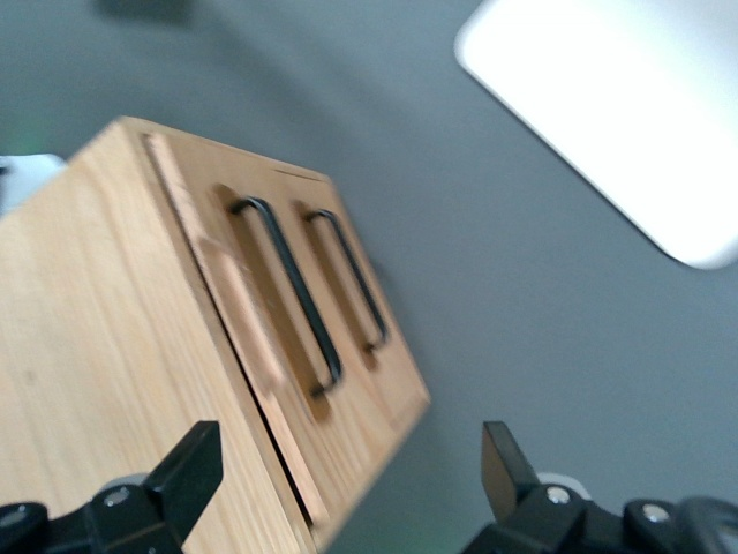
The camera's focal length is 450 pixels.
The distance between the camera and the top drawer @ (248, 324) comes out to 29.8 centimeters.
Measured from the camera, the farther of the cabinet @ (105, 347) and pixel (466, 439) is pixel (466, 439).
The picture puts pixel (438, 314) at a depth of 57.9 centimeters.
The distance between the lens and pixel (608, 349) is 50.9 centimeters.
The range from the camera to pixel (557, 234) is 51.9 centimeters.
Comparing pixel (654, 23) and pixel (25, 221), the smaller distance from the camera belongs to pixel (25, 221).
